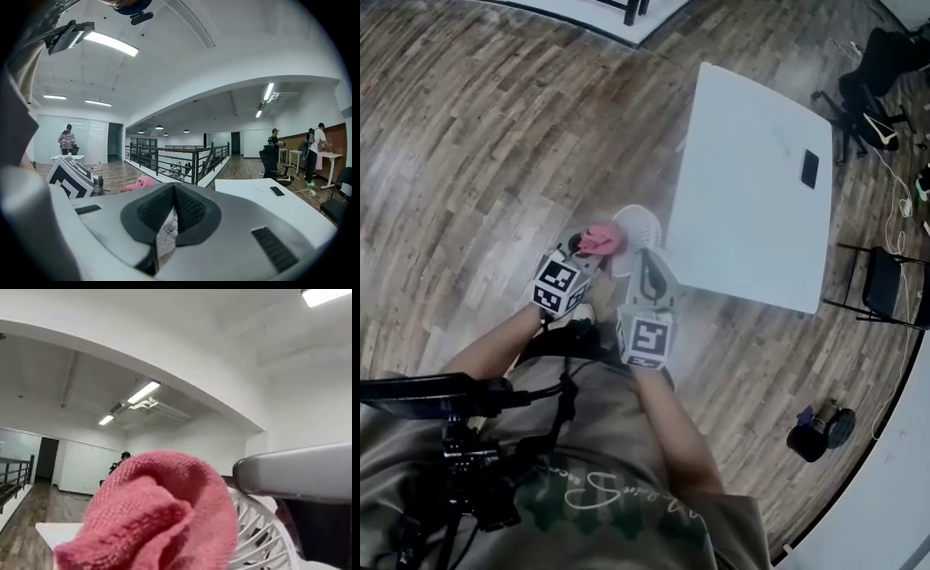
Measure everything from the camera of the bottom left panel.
From the camera's point of view, is the point at (119,355) or the point at (208,451) farther away? Answer in JSON. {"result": "point at (208,451)"}
Compared with the point at (84,374), is the point at (0,568) closer to the camera? Answer in JSON. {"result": true}
Quick one: depth of the point at (235,458)? Use cm. Answer in JSON. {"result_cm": 363}
